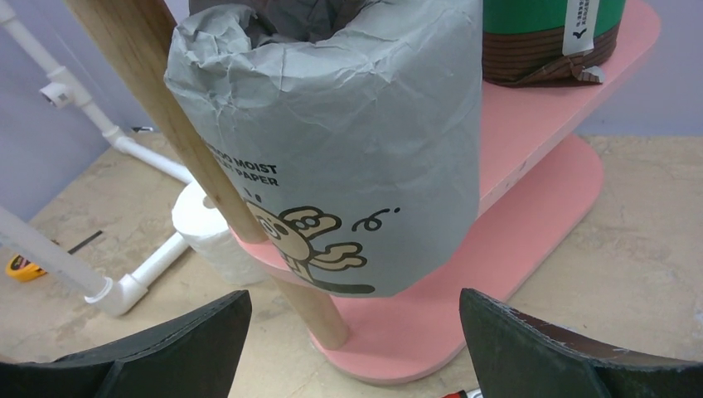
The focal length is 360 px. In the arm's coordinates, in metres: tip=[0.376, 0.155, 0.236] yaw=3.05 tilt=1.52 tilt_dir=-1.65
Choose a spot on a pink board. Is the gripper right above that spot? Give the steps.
Pink board: at (406, 340)
Going straight down, the gripper lands at: (352, 292)
Offset right in the picture ≈ 0.003 m
Offset up in the picture ≈ 0.064 m (as if seen from straight overhead; perspective puts the point's pixel below the landing spot)
Picture right, in the arm's axes = (cos(yaw), sin(yaw)) = (cos(3.05), sin(3.05)) = (-0.996, 0.091)
Picture up, in the arm's axes = (-sin(yaw), cos(yaw)) = (-0.091, -0.996)
Move = offset right × picture right + offset up × picture up = 0.003 × (-0.996, 0.091) + 0.064 × (-0.091, -0.996) = (-0.009, -0.063) m
Target = tip + move = (0.376, 0.155) + (-0.009, -0.063) = (0.367, 0.092) m
Length of the move = √((-0.009)² + (-0.063)²) = 0.064 m
Lined up (within 0.02 m)? 0.064 ≥ 0.02, so no
